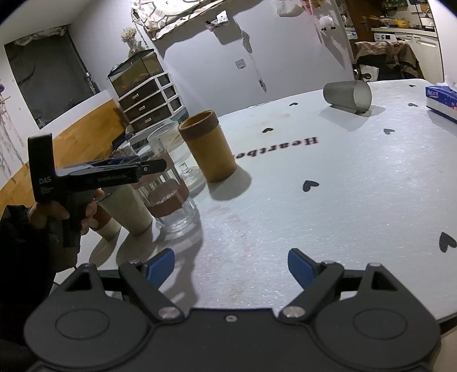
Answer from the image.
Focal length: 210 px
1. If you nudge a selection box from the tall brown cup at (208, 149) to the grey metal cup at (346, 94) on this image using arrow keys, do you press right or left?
right
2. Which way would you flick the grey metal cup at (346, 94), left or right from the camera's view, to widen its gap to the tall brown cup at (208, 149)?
right
